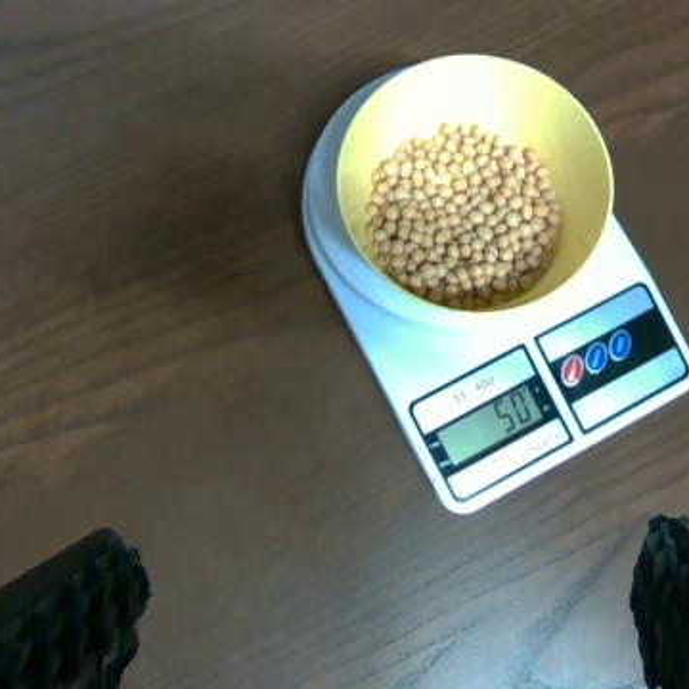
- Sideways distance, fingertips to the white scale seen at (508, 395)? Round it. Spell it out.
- right: two inches
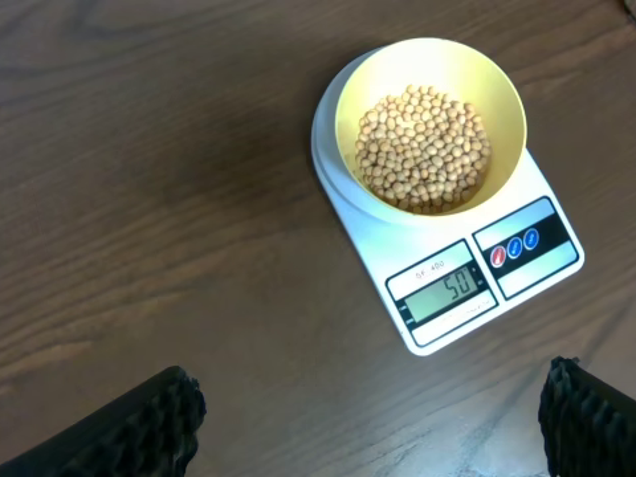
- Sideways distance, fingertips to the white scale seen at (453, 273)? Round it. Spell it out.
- right: two inches
